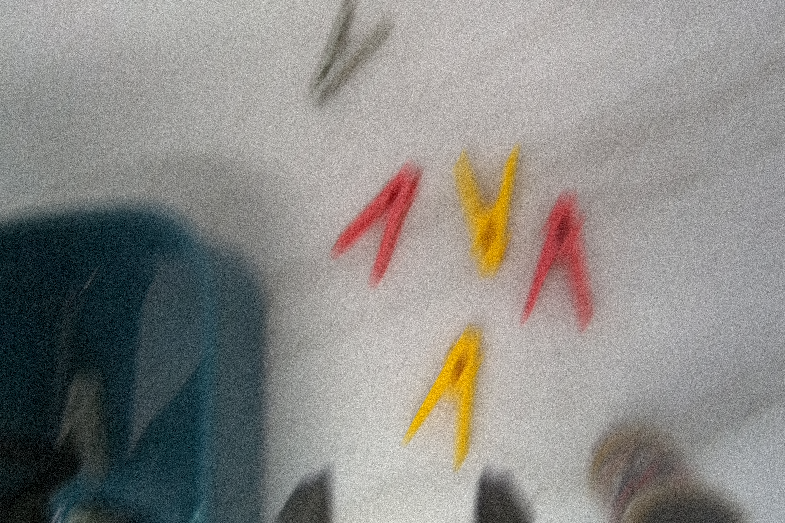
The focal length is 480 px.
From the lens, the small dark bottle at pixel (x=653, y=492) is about 14.7 centimetres away.
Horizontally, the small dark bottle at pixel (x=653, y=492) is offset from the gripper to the right.
